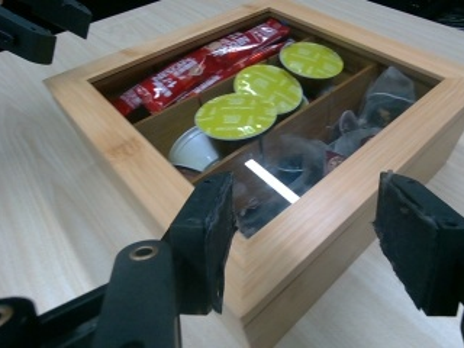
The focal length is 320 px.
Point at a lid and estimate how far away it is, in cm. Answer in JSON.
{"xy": [237, 116], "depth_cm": 20.4}
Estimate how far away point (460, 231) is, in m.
0.068
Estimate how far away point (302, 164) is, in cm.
21.9
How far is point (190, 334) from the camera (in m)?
0.194
